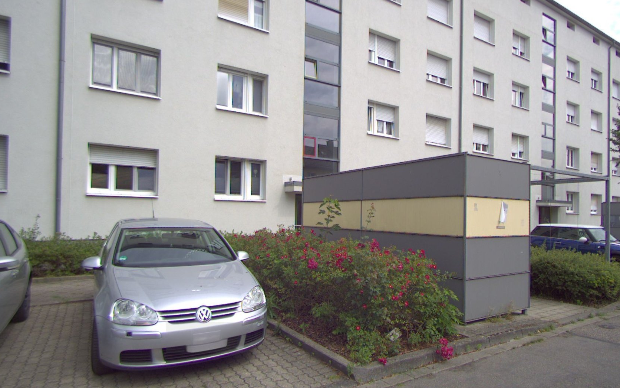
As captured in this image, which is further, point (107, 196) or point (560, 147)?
point (560, 147)

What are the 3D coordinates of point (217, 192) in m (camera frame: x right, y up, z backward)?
(-2.98, 0.06, -11.90)

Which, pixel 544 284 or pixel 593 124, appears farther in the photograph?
pixel 593 124

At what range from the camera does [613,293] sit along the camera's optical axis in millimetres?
6617

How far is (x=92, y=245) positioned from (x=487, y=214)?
8.65m

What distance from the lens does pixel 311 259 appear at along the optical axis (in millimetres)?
4979

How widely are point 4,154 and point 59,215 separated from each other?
1.79 metres

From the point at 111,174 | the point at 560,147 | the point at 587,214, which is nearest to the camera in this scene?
the point at 111,174

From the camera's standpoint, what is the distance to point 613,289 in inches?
262

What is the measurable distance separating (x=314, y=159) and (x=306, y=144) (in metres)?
0.74

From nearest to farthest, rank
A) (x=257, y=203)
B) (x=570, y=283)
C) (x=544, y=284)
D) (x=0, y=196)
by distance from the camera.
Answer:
1. (x=570, y=283)
2. (x=544, y=284)
3. (x=0, y=196)
4. (x=257, y=203)

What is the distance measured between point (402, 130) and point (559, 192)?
13858 mm

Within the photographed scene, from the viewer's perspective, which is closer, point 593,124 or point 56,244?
point 56,244

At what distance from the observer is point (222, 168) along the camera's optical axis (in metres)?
12.1

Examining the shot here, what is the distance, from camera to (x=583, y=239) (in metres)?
11.0

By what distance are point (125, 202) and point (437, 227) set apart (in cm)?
861

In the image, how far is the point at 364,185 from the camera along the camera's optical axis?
670 cm

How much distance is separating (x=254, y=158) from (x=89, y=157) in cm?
475

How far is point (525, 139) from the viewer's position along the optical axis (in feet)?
68.7

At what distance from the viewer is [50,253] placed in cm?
795

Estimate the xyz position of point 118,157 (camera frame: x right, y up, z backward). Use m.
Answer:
(-5.39, 0.98, -10.45)

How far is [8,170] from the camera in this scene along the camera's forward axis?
9.02 metres

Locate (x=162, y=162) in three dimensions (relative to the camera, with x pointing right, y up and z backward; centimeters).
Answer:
(-429, 88, -1079)
